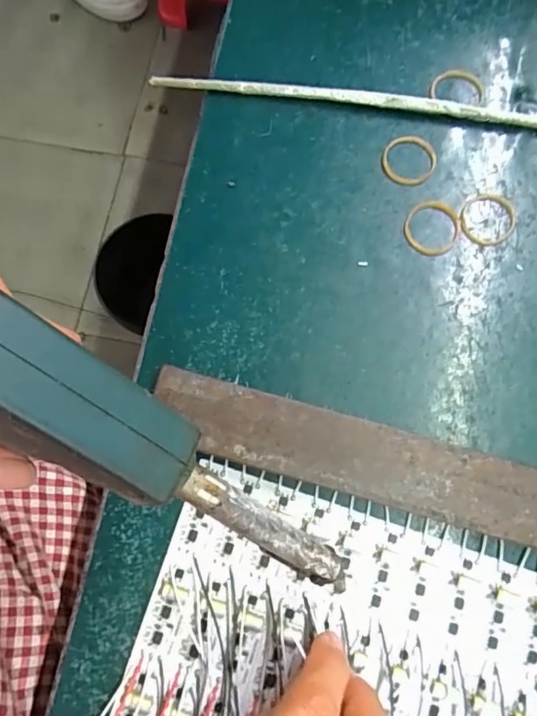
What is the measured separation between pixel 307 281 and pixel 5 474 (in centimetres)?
16.5

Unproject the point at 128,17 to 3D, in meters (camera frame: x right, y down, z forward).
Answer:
(-0.304, -0.742, 1.125)

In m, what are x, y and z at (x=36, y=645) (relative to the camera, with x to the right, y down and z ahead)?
(-0.141, 0.175, 0.313)

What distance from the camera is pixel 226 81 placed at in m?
0.289

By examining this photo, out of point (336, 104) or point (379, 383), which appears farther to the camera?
point (336, 104)

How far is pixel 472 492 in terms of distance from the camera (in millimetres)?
230

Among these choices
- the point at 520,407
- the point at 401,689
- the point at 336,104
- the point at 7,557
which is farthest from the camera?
the point at 7,557

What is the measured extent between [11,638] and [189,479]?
9.12 inches

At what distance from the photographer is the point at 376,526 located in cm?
24.4

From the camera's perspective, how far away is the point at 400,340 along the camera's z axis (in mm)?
264

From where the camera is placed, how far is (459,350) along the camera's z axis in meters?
0.261

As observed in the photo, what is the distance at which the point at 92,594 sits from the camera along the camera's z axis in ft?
0.791

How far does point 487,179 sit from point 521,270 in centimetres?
5.2

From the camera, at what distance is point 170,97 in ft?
3.440

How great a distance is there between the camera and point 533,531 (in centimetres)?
22.6

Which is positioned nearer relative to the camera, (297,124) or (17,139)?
(297,124)

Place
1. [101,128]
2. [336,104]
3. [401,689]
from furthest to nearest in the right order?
[101,128] → [336,104] → [401,689]

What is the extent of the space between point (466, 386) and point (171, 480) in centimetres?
16.6

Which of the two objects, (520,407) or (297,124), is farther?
(297,124)

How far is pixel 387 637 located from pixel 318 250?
0.190 meters

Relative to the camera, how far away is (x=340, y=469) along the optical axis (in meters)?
0.234

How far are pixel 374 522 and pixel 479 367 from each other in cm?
9.3

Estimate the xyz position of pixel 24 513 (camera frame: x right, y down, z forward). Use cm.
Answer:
(-16.0, 10.3, 33.9)
